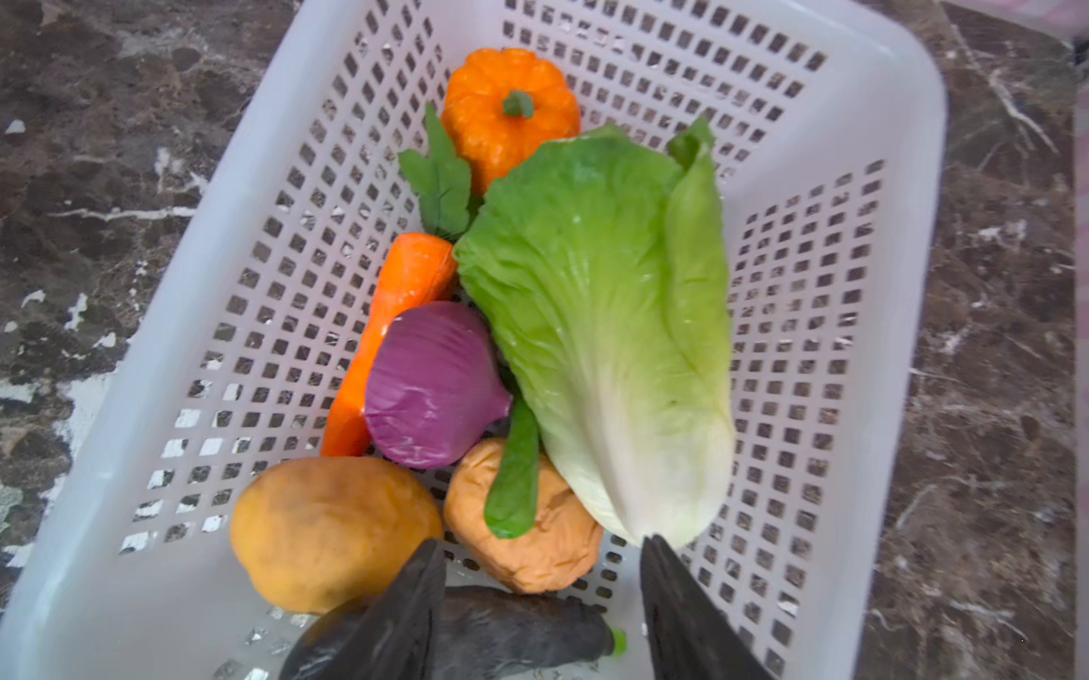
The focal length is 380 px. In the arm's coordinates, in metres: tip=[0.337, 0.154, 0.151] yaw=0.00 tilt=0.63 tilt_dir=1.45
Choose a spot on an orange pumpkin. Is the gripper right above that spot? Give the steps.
Orange pumpkin: at (512, 107)
Spot straight below the gripper: (524, 502)
Offset right in the picture ~ -0.006 m
Offset up in the picture ~ 0.178 m
Picture right, in the arm's axes = (cos(yaw), sin(yaw)) = (cos(0.00), sin(0.00)) = (1.000, 0.000)
Picture up, in the arm's axes = (-sin(yaw), cos(yaw)) = (0.000, 1.000)
Move = offset right * picture right + offset up * picture up = -0.006 * (1.000, 0.000) + 0.178 * (0.000, 1.000) = (-0.006, 0.178) m
Goal = tip + move = (0.337, 0.154) + (-0.006, 0.178) = (0.331, 0.332) m
Distance to move = sqrt((-0.006)**2 + 0.178**2) = 0.178 m
Lined up (within 0.02 m)? 0.178 >= 0.02, so no
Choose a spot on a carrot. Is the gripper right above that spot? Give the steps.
Carrot: at (417, 275)
Spot straight below the gripper: (524, 502)
Offset right in the picture ~ -0.054 m
Offset up in the picture ~ 0.098 m
Picture right, in the arm's axes = (cos(yaw), sin(yaw)) = (cos(0.00), sin(0.00)) = (1.000, 0.000)
Picture up, in the arm's axes = (-sin(yaw), cos(yaw)) = (0.000, 1.000)
Move = offset right * picture right + offset up * picture up = -0.054 * (1.000, 0.000) + 0.098 * (0.000, 1.000) = (-0.054, 0.098) m
Goal = tip + move = (0.337, 0.154) + (-0.054, 0.098) = (0.283, 0.252) m
Distance to move = sqrt((-0.054)**2 + 0.098**2) = 0.112 m
Lined up (within 0.02 m)? 0.112 >= 0.02, so no
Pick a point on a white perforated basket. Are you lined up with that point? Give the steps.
White perforated basket: at (814, 86)
Spot straight below the gripper: (524, 502)
Offset right in the picture ~ 0.145 m
Offset up in the picture ~ 0.182 m
Picture right, in the arm's axes = (cos(yaw), sin(yaw)) = (cos(0.00), sin(0.00)) = (1.000, 0.000)
Picture up, in the arm's axes = (-sin(yaw), cos(yaw)) = (0.000, 1.000)
Move = offset right * picture right + offset up * picture up = 0.145 * (1.000, 0.000) + 0.182 * (0.000, 1.000) = (0.145, 0.182) m
Goal = tip + move = (0.337, 0.154) + (0.145, 0.182) = (0.482, 0.336) m
Distance to move = sqrt(0.145**2 + 0.182**2) = 0.233 m
Lined up (within 0.02 m)? 0.233 >= 0.02, so no
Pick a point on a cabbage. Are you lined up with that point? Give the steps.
Cabbage: at (591, 253)
Spot straight below the gripper: (524, 502)
Offset right in the picture ~ 0.024 m
Offset up in the picture ~ 0.089 m
Picture right, in the arm's axes = (cos(yaw), sin(yaw)) = (cos(0.00), sin(0.00)) = (1.000, 0.000)
Picture up, in the arm's axes = (-sin(yaw), cos(yaw)) = (0.000, 1.000)
Move = offset right * picture right + offset up * picture up = 0.024 * (1.000, 0.000) + 0.089 * (0.000, 1.000) = (0.024, 0.089) m
Goal = tip + move = (0.337, 0.154) + (0.024, 0.089) = (0.361, 0.243) m
Distance to move = sqrt(0.024**2 + 0.089**2) = 0.092 m
Lined up (within 0.02 m)? 0.092 >= 0.02, so no
